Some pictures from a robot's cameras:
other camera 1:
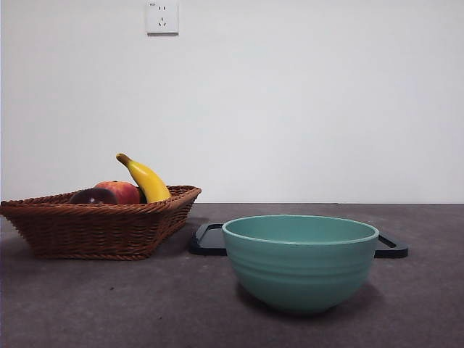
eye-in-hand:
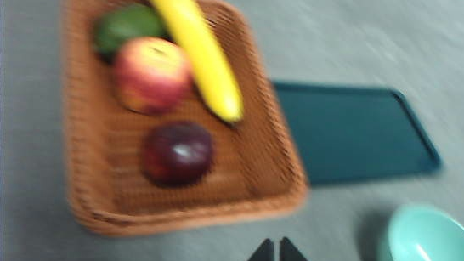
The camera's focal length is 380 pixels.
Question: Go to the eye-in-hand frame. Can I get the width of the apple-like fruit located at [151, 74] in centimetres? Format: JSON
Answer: {"result_cm": 7.0}

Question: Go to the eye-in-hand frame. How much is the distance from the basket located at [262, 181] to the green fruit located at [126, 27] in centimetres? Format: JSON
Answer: {"result_cm": 20.6}

